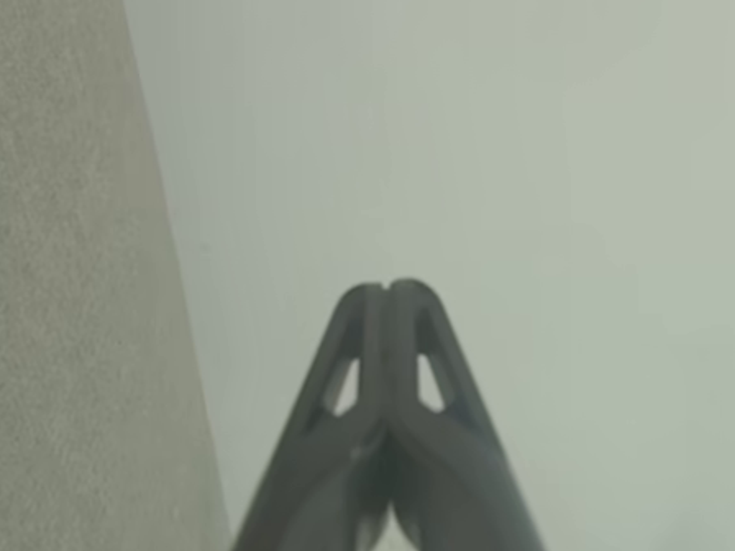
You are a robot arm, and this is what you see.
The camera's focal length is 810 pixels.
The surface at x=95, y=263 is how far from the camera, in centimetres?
33.6
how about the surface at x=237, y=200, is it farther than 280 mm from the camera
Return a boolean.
true
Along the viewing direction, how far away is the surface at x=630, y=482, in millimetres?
871
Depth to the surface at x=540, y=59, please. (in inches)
23.9
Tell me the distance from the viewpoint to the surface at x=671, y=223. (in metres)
0.683
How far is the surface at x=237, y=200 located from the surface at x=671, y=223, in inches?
14.8
